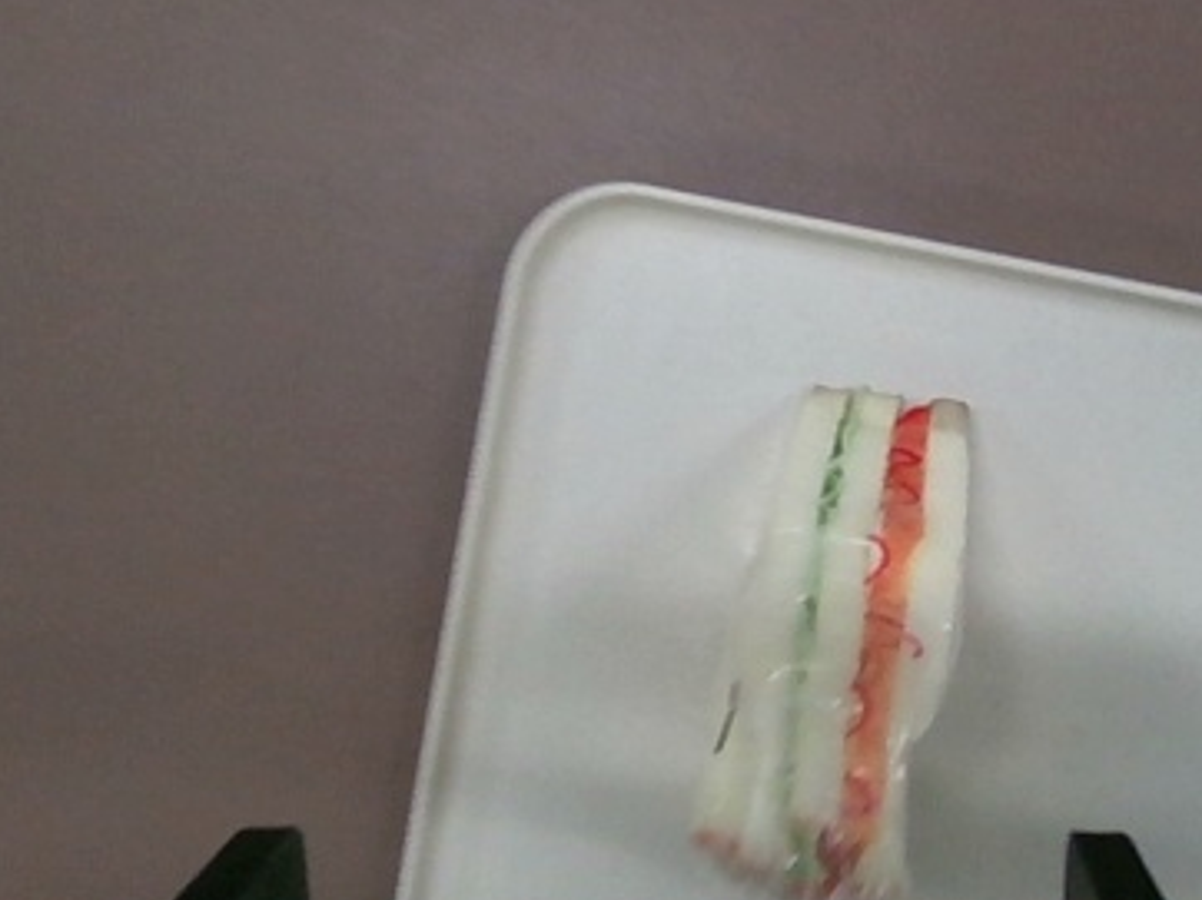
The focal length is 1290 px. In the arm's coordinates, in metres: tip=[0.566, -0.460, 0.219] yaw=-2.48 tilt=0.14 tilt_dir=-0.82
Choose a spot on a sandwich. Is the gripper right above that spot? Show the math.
Sandwich: pixel (848, 652)
Where the gripper would land: (750, 618)
Offset right in the image ≈ 0.024 m
Offset up in the image ≈ -0.006 m
Image right, in the arm's axes = (cos(yaw), sin(yaw)) = (cos(-2.48), sin(-2.48)) = (-0.789, -0.614)
Image up, in the arm's axes = (-sin(yaw), cos(yaw)) = (0.614, -0.789)
Move = offset right × image right + offset up × image up = 0.024 × (-0.789, -0.614) + (-0.006) × (0.614, -0.789) = (-0.023, -0.010) m
Goal = tip + move = (0.566, -0.460) + (-0.023, -0.010) = (0.543, -0.470) m
Distance to move = √((-0.023)² + (-0.010)²) = 0.025 m
Lined up (within 0.02 m)? 0.025 ≥ 0.02, so no
